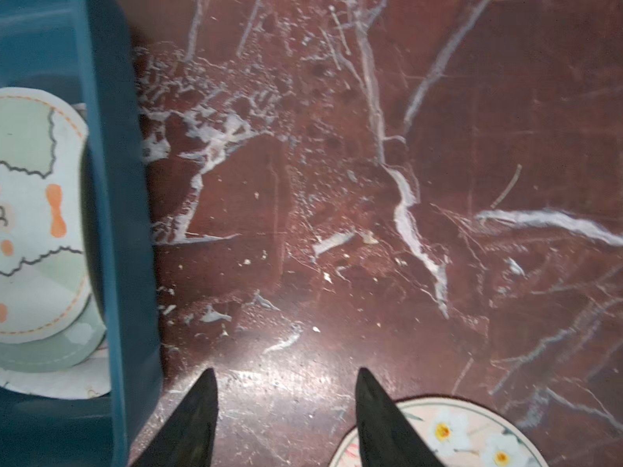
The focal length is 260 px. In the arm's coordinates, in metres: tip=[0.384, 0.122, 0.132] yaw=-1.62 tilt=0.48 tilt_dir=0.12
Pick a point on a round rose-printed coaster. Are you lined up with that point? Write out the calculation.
Round rose-printed coaster: pixel (472, 438)
Going straight down, the gripper lands at: (298, 300)
Offset right in the image: about 0.134 m
Offset up in the image: about -0.095 m
Image right, in the arm's axes = (cos(yaw), sin(yaw)) = (cos(-1.62), sin(-1.62)) = (-0.049, -0.999)
Image up, in the arm's axes = (-sin(yaw), cos(yaw)) = (0.999, -0.049)
Move = offset right * image right + offset up * image up = 0.134 * (-0.049, -0.999) + (-0.095) * (0.999, -0.049) = (-0.101, -0.129) m
Target = tip + move = (0.384, 0.122) + (-0.101, -0.129) = (0.283, -0.007) m
Length of the move = sqrt((-0.101)^2 + (-0.129)^2) = 0.164 m
Lined up (within 0.02 m)? 0.164 >= 0.02, so no
